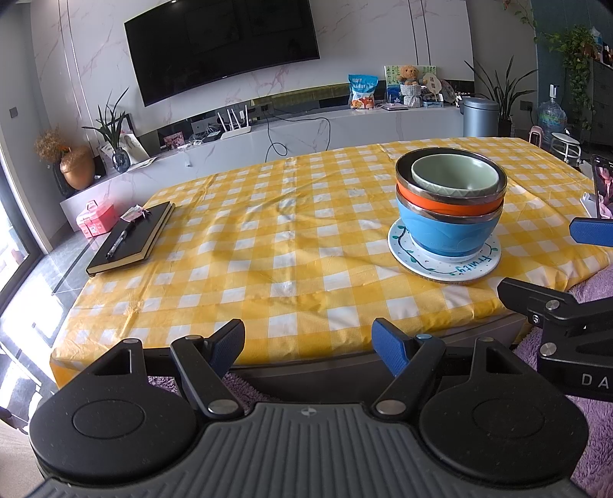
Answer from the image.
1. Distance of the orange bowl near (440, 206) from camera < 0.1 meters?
No
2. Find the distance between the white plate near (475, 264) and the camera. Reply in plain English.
Around 0.299 meters.
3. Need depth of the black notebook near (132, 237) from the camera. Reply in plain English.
It's 0.496 meters away.
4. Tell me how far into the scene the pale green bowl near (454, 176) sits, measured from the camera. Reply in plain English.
It's roughly 0.311 meters from the lens.
